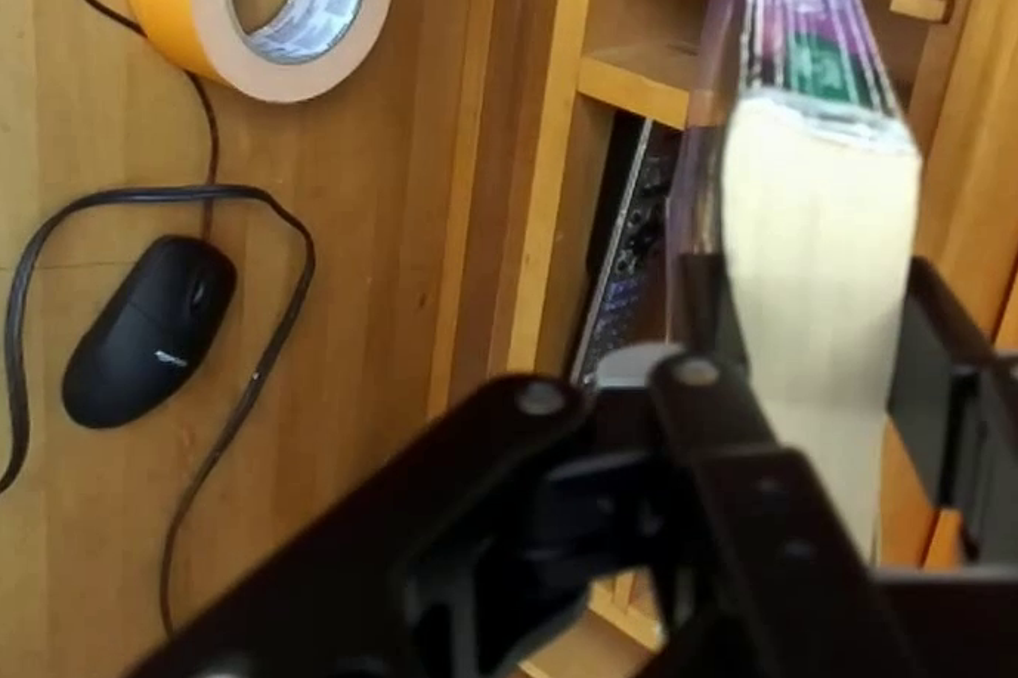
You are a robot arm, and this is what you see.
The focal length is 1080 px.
### If you slide a sheet of paper down over the printed photo from its top edge, which of the mouse or the book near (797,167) gets hidden first?
the book

### If a cloth is pulled across the picture starting from the right edge, which gets covered first: the book or the mouse?
the book

### The gripper is over the mouse and must go to the book. Which way across the image should it move, right or left?
right

### When a scanner sweeps this picture from top to bottom, does it reach the book earlier than the mouse?
yes

